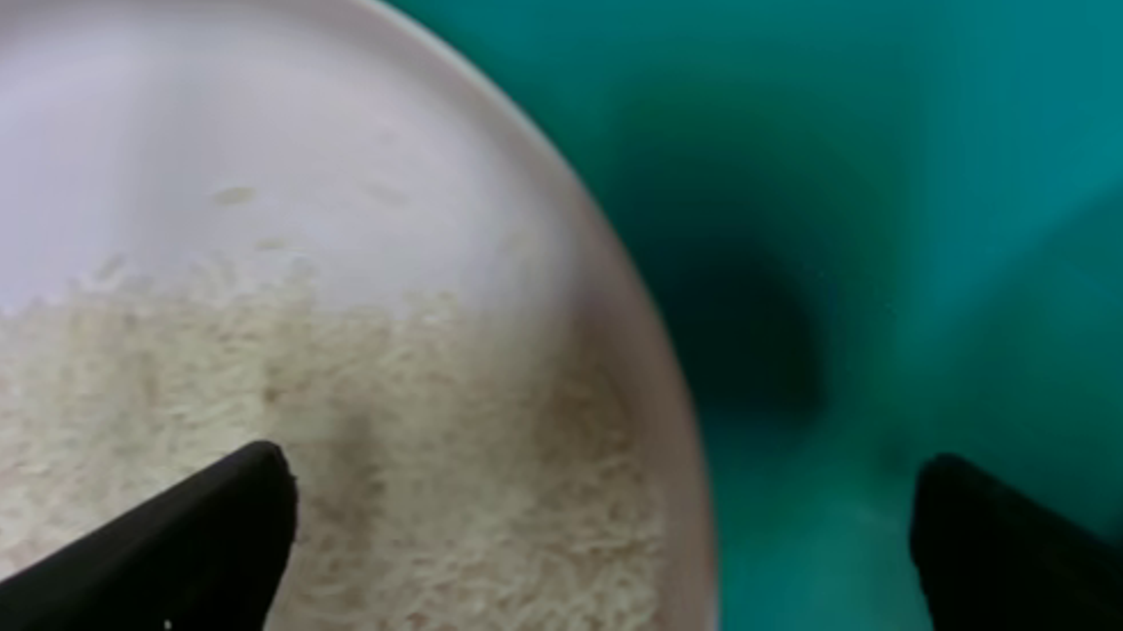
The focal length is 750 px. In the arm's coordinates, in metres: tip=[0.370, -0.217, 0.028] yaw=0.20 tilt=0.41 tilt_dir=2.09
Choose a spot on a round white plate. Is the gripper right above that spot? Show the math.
Round white plate: pixel (158, 104)
Where the gripper would land: (621, 419)
Error right in the picture ≈ -0.078 m
Error up in the picture ≈ 0.052 m
Picture right, in the arm's axes = (cos(yaw), sin(yaw)) = (cos(0.20), sin(0.20)) = (0.980, 0.199)
Picture up, in the arm's axes = (-sin(yaw), cos(yaw)) = (-0.199, 0.980)
Move = error right · picture right + error up · picture up = -0.078 · (0.980, 0.199) + 0.052 · (-0.199, 0.980) = (-0.087, 0.035) m
Goal = tip + move = (0.370, -0.217) + (-0.087, 0.035) = (0.283, -0.182) m
Distance to move = √((-0.087)² + 0.035²) = 0.094 m
Lined up (within 0.02 m)? 0.094 ≥ 0.02, so no
